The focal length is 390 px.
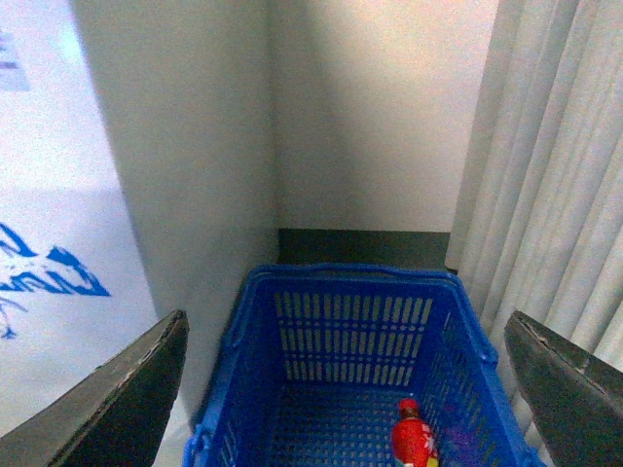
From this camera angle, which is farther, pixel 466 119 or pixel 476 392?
pixel 466 119

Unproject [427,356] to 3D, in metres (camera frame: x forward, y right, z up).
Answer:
(0.638, 0.191, -0.196)

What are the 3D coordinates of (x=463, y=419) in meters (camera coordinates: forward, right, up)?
(0.491, 0.194, -0.232)

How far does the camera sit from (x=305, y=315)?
64.9 centimetres

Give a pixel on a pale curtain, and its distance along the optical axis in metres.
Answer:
[545, 165], 0.518 metres

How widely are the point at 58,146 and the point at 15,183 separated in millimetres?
43

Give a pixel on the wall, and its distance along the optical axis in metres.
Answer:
(370, 108), 0.718 metres

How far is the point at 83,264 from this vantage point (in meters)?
0.269

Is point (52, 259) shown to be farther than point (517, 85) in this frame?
No

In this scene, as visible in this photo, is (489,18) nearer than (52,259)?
No

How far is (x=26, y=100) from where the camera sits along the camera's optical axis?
0.209 m

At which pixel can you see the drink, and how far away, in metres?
(414, 440), 0.593 metres

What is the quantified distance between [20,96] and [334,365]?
0.616 m

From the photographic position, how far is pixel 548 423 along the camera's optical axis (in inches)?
3.35

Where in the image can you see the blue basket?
(342, 274)

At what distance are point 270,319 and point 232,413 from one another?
0.216 m

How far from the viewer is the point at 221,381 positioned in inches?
16.20

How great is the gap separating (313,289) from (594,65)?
440 millimetres

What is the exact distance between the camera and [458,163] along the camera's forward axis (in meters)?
0.745

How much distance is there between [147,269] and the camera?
0.274 metres

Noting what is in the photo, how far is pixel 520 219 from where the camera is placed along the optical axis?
58.6 cm
